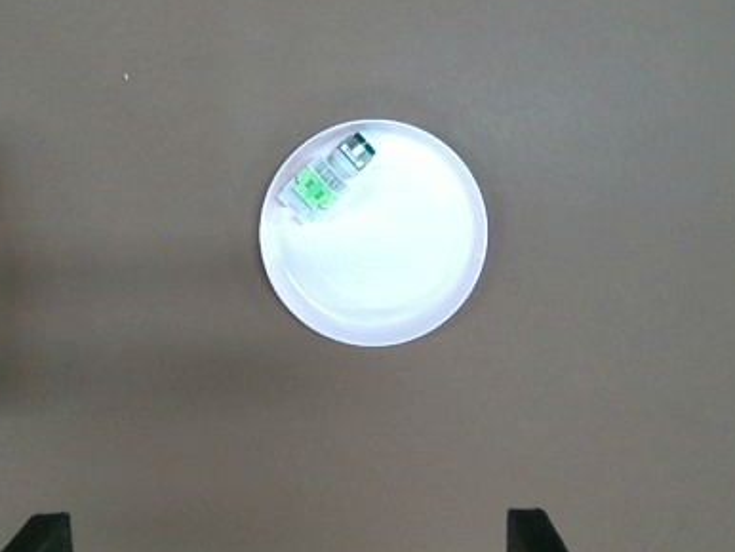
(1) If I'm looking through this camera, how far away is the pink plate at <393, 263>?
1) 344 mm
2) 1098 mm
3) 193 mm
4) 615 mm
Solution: 4) 615 mm
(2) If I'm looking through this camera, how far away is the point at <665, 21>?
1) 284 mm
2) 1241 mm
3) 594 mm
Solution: 3) 594 mm
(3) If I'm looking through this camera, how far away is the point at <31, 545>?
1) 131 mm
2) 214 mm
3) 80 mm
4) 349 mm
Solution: 1) 131 mm
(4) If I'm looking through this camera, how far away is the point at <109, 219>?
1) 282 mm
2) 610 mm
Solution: 2) 610 mm
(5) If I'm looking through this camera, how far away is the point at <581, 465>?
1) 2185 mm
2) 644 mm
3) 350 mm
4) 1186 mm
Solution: 2) 644 mm
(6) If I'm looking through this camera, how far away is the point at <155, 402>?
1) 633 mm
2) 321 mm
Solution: 1) 633 mm
